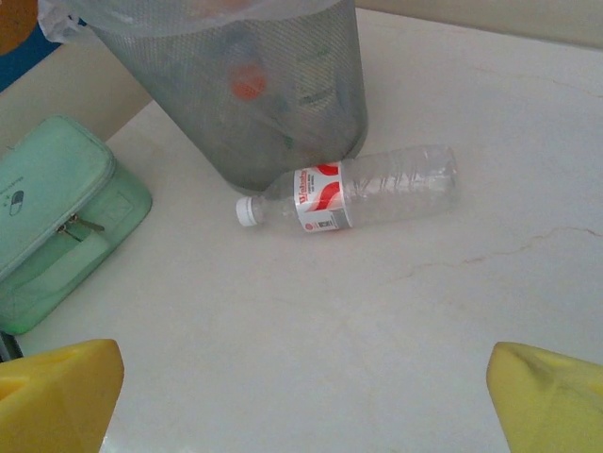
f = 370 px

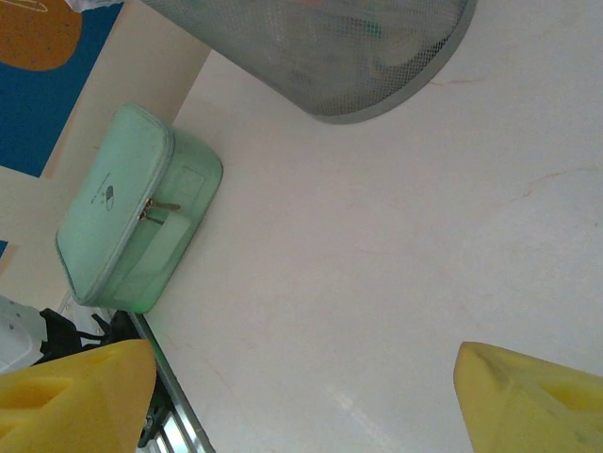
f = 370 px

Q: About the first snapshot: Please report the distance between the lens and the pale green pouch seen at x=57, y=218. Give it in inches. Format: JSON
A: {"answer_in": 16.5}
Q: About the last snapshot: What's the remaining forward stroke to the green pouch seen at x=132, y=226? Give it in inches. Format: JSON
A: {"answer_in": 12.4}
